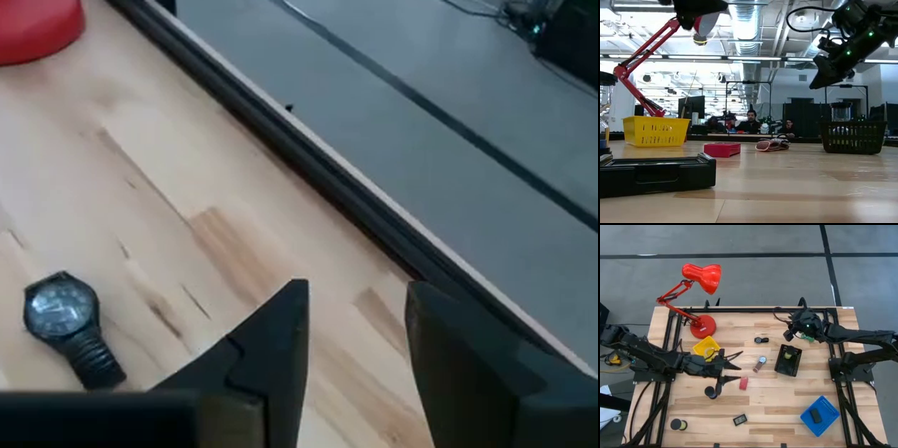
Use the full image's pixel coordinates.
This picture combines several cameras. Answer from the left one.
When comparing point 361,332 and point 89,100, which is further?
point 89,100

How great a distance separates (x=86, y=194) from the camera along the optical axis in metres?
0.33

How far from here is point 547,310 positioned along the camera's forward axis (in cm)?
139.0

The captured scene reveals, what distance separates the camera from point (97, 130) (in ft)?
1.20

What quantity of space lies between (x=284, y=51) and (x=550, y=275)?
4.618ft

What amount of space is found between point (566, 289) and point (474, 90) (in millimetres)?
1056

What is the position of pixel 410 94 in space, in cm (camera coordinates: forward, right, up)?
(199.9, 48.6, 56.2)

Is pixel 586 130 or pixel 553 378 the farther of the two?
pixel 586 130

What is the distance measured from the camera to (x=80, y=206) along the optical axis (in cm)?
31.9

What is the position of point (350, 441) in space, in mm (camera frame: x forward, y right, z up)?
(250, 28, -117)

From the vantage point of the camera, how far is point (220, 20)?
84.14 inches

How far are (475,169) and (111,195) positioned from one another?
165.5 centimetres

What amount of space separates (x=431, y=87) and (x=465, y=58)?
373 mm

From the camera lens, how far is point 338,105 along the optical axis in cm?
187.3

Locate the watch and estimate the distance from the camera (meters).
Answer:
[58,311], 0.254 meters

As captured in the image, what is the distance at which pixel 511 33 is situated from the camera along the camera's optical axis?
254.1 centimetres

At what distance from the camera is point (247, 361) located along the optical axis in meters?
0.07

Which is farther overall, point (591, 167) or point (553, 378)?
point (591, 167)
